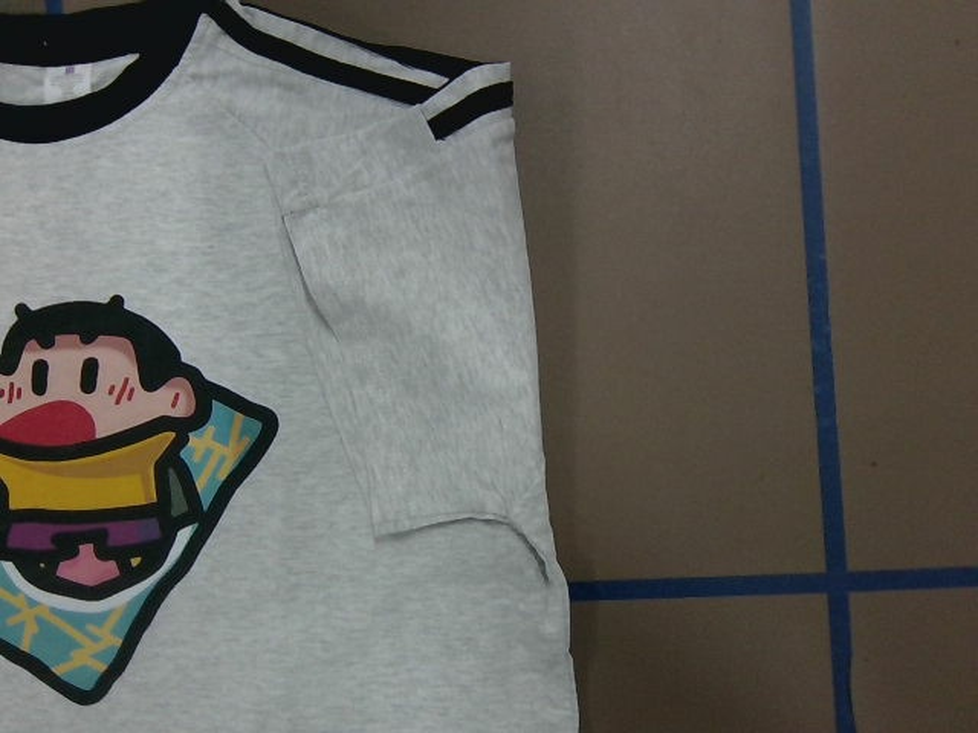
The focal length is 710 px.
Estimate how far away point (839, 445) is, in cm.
34.7
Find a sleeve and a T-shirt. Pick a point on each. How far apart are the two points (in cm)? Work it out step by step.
Sleeve: at (402, 213), depth: about 36.4 cm
T-shirt: at (277, 526), depth: about 36.5 cm
Offset in the image plane: about 17.4 cm
Depth offset = 36.5 - 36.4 = 0.1 cm
Distance = sqrt(offset in the image plane^2 + depth offset^2) = sqrt(17.4^2 + 0.1^2) = 17.4 cm
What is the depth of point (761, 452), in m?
0.350
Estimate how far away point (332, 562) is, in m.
0.361
